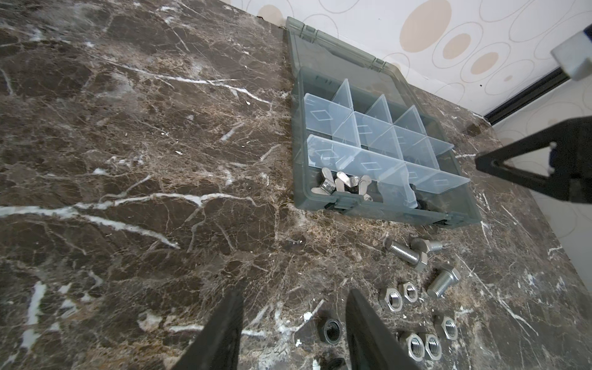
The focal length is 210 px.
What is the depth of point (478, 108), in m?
0.675
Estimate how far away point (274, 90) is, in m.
0.334
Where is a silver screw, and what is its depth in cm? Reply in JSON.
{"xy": [449, 276], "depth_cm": 28.4}
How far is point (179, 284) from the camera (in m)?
0.182
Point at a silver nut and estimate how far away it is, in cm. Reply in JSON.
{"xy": [445, 325], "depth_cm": 25.8}
